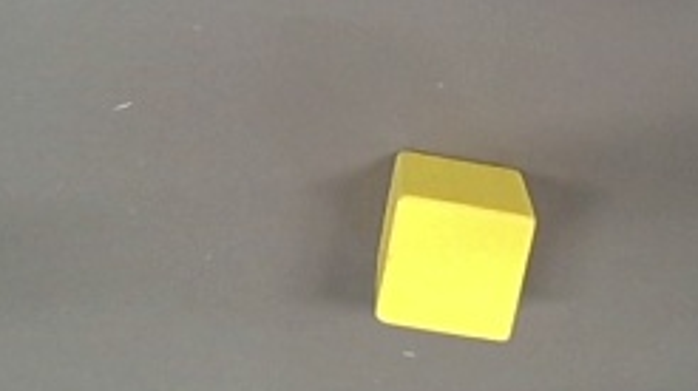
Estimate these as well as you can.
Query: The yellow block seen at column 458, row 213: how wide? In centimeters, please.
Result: about 5.0cm
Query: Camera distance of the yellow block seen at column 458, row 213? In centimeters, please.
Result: about 38.4cm
